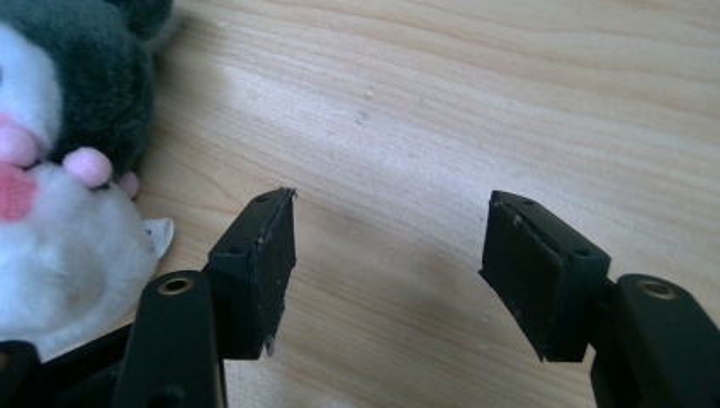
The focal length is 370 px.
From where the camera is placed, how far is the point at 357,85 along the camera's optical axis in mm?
138

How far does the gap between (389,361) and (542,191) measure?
0.255 ft

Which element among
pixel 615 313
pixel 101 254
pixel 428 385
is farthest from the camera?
pixel 428 385

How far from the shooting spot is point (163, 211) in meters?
0.125

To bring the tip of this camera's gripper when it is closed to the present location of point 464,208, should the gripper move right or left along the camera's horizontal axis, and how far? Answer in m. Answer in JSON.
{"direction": "right", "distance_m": 0.027}

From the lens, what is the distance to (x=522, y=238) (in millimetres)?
81

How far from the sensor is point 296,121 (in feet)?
0.438

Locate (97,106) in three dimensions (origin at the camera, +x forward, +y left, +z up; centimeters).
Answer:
(9.3, 6.6, 2.5)

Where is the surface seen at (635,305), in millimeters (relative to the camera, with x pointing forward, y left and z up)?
(61, -46, -17)

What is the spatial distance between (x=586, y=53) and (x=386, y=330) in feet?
0.427

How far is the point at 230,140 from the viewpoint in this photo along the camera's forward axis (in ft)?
0.431

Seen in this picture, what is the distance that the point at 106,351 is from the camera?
0.203 feet

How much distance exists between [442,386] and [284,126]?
0.101 metres

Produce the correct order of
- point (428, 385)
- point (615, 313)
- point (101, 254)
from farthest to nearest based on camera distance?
point (428, 385)
point (101, 254)
point (615, 313)

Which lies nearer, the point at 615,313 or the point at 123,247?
the point at 615,313

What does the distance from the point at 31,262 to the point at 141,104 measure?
0.169 feet

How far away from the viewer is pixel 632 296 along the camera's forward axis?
0.206 ft

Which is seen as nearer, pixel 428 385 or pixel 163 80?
pixel 428 385

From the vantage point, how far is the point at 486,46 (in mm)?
143

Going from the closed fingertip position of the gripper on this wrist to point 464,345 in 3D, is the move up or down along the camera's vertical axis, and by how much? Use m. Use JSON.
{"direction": "down", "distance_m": 0.038}

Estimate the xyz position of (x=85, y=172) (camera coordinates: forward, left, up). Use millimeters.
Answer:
(91, 68, 8)

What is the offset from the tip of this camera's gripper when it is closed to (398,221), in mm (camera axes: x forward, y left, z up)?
(13, -4, 0)

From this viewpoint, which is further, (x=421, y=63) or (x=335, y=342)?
(x=421, y=63)

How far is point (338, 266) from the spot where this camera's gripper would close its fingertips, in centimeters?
2.3

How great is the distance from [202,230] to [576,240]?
10.8 cm

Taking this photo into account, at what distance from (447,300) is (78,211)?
0.104m

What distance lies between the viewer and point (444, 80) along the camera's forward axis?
13.9 centimetres
